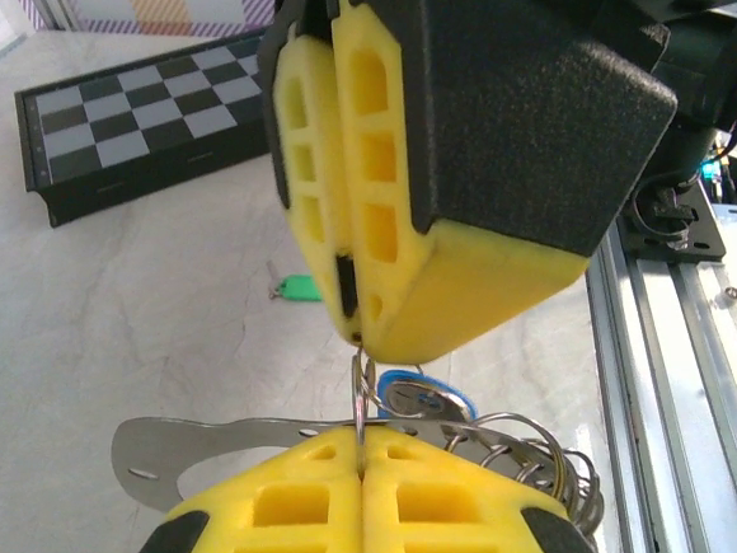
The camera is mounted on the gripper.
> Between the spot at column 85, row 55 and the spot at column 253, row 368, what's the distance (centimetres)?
About 55.3 cm.
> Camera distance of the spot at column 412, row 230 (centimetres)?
Approximately 7.1 cm.
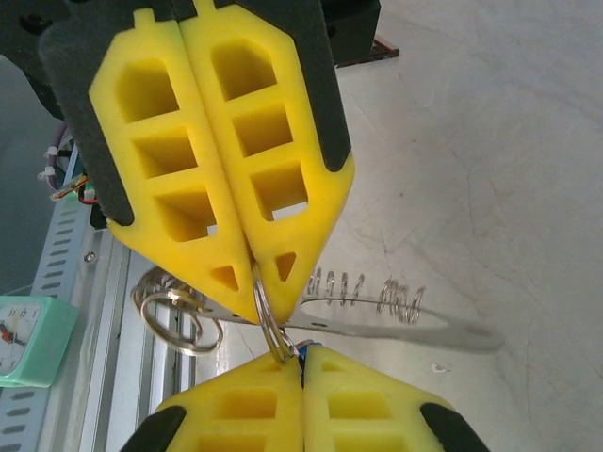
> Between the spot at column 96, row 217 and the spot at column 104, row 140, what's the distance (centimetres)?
About 30.4 cm.
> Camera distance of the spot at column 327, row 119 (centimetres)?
Approximately 7.1 cm.
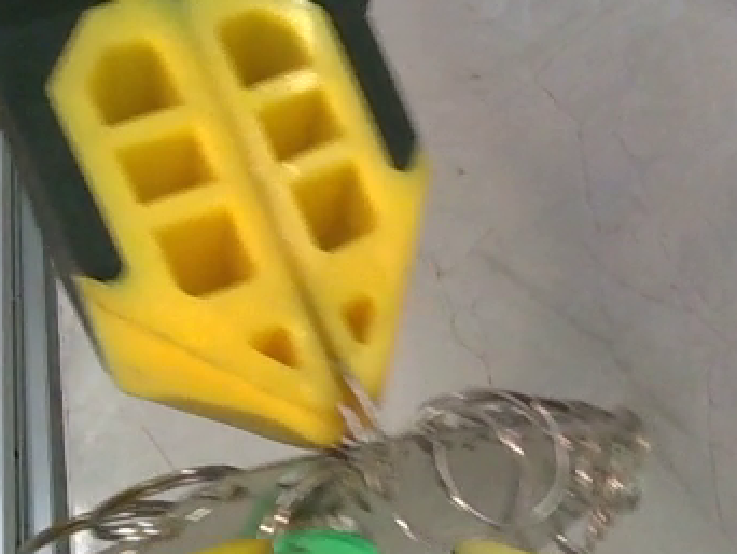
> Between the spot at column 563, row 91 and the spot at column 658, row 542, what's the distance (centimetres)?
About 20.7 cm.
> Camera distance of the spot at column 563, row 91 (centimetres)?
Approximately 38.9 cm.
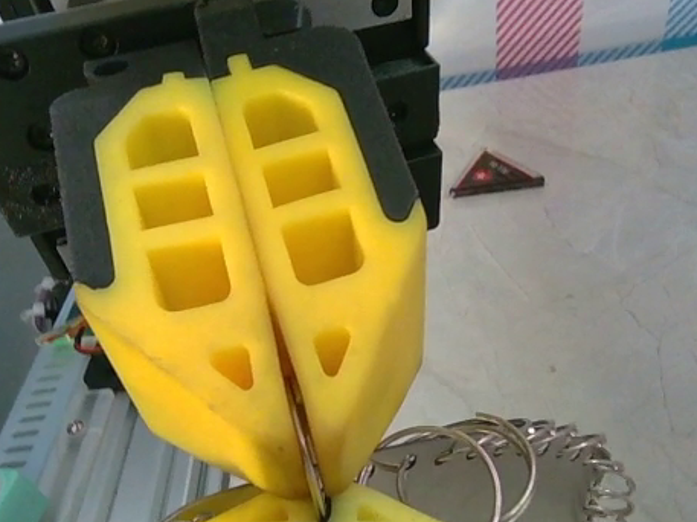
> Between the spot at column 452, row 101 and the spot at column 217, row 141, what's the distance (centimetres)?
About 54.2 cm.
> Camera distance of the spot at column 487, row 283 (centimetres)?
Approximately 38.9 cm.
